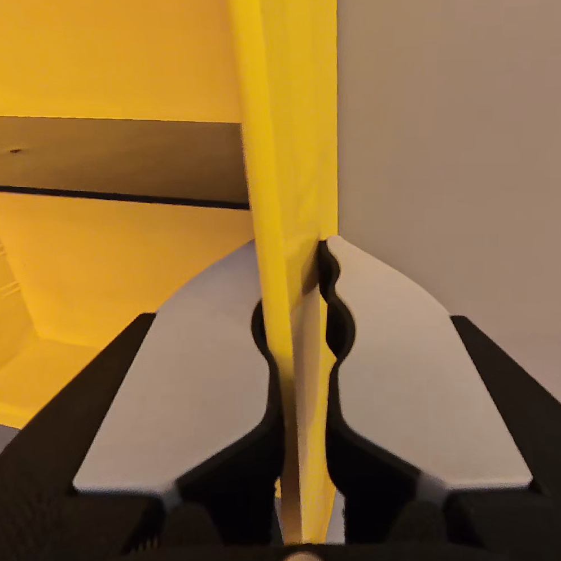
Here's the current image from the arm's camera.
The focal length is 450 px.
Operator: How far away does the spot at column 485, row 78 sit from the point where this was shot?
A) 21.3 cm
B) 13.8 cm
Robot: B
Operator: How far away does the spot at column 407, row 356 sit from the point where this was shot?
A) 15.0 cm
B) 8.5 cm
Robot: B
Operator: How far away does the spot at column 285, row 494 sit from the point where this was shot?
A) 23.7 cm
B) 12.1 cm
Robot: B
